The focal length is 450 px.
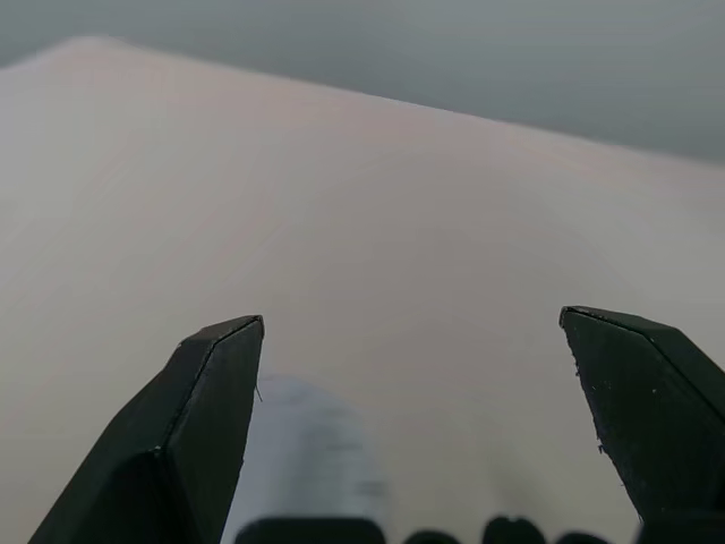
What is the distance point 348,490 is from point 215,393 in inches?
4.89

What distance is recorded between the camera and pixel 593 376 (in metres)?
0.090

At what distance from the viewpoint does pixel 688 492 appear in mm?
64

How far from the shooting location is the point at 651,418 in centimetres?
7.2

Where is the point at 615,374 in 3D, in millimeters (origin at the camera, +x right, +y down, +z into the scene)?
(47, 19, 83)

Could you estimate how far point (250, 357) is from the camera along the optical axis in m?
0.096

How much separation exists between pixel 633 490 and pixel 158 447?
7.7 centimetres

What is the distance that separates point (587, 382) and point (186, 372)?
7.8 centimetres

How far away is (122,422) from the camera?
6.2cm

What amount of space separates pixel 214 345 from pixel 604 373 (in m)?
0.074

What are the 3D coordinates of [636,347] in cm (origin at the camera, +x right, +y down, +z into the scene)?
(4.7, 1.3, 7.7)

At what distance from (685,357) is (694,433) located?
1.2 cm

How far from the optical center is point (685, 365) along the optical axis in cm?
6.8

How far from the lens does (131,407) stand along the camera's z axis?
2.54 inches

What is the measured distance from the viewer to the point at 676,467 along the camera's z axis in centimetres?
6.6

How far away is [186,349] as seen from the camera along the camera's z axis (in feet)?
0.251

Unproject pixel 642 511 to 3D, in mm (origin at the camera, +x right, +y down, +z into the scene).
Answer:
(46, 39, 73)
